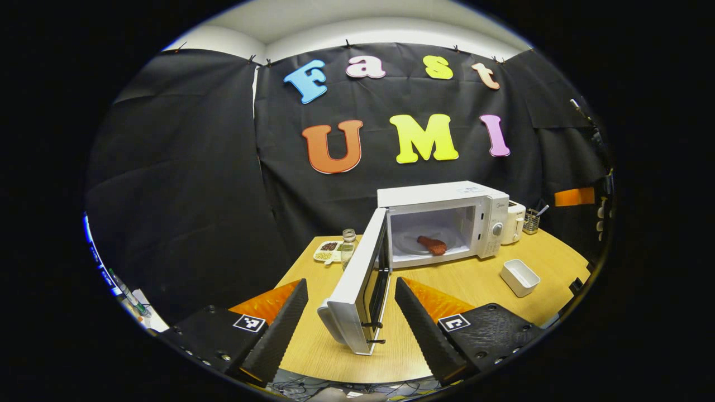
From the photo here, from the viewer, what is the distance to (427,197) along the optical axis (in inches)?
17.84

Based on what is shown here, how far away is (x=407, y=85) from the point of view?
0.72 meters

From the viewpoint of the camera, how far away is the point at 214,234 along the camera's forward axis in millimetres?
579

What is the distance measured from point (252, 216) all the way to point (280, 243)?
23.3cm

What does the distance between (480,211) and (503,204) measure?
0.247ft

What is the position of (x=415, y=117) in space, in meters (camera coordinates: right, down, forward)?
(0.301, -0.499, 0.769)

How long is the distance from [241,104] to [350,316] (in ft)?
3.41

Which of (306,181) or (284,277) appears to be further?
(306,181)

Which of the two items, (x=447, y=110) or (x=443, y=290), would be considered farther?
(x=447, y=110)

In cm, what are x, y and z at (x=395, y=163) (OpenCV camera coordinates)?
(18.7, -22.4, 82.4)

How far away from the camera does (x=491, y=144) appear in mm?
725

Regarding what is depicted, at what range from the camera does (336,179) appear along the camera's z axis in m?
0.85

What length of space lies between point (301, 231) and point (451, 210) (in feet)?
2.38

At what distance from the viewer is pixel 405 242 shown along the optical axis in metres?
0.59

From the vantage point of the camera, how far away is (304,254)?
2.124ft

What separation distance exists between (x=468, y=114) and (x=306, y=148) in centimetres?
90.4

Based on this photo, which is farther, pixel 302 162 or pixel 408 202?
pixel 302 162

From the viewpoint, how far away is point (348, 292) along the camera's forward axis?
0.511 ft

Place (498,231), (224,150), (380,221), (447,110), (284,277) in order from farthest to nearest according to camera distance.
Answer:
(447,110) > (224,150) > (284,277) > (498,231) > (380,221)

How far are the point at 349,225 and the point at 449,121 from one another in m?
0.82

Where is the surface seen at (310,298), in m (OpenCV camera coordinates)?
(-0.121, 0.284, 0.402)

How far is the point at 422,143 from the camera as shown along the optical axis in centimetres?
79.4

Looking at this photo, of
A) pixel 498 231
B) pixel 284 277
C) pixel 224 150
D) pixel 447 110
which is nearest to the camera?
pixel 498 231
